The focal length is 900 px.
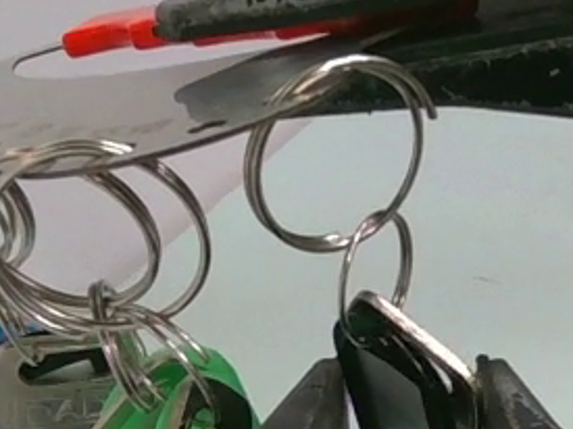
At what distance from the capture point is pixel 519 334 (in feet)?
2.083

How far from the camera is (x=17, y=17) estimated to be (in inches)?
28.74

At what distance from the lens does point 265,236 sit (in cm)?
82.8

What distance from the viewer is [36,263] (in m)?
0.780

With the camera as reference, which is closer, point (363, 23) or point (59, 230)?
point (363, 23)

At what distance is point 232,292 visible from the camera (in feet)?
2.548

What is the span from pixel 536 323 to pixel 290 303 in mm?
206

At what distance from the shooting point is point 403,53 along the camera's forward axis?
0.124 meters

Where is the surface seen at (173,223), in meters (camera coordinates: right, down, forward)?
(-0.103, 0.010, 0.876)

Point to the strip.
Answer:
(53, 111)

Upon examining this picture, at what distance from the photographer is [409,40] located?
0.124 m

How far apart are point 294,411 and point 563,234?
634mm

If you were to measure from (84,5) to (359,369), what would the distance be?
68.8 cm

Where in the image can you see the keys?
[53, 415]

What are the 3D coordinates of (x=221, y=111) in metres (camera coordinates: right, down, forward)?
(-0.008, -0.014, 0.127)

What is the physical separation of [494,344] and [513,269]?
84 mm

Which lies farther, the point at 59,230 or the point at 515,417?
the point at 59,230

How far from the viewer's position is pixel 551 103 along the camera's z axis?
118mm
